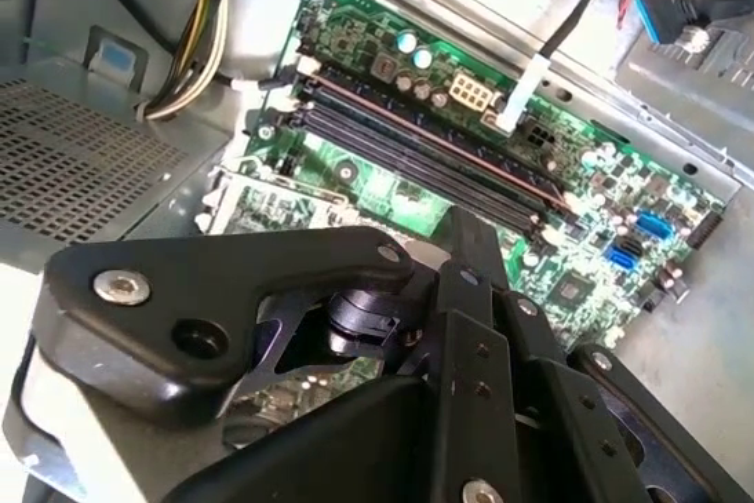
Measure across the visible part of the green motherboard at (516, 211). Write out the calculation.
True size ≈ 24.3 cm
Opposite edges: (269, 101), (686, 287)
Apparent size = √((686 - 269)² + (287 - 101)²) = 457 px
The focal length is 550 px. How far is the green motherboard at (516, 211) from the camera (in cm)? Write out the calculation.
Distance = focal length × true size / apparent size = 550 × 24.3 / 457 = 29.2 cm
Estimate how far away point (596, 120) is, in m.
0.280
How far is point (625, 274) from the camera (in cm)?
31.7
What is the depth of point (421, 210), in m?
0.294
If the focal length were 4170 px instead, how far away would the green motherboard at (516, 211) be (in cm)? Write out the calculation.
Distance = focal length × true size / apparent size = 4170 × 24.3 / 457 = 221.7 cm
